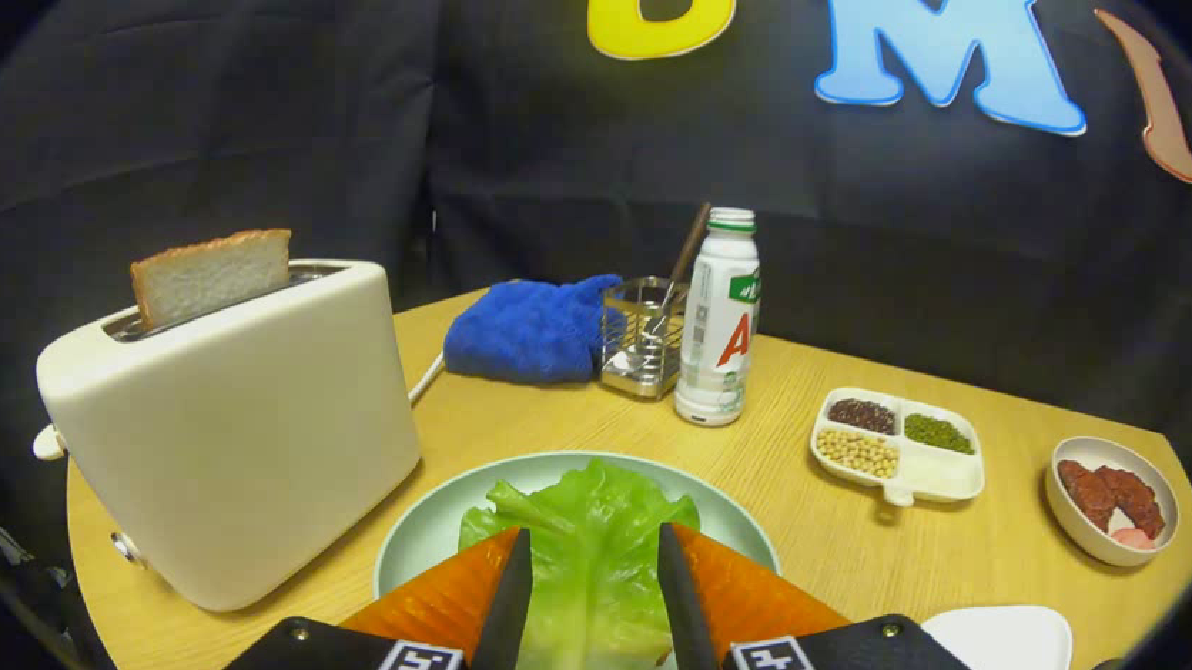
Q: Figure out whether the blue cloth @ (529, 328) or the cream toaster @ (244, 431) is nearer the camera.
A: The cream toaster
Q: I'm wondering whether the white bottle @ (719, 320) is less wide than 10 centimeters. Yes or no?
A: Yes
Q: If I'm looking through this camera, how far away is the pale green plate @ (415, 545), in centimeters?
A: About 20.6 centimeters
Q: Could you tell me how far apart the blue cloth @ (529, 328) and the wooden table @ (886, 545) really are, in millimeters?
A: About 383 millimeters
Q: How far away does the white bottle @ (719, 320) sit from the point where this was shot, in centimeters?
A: About 35.6 centimeters
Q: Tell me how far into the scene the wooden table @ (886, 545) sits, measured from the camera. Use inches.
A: About 8.7 inches
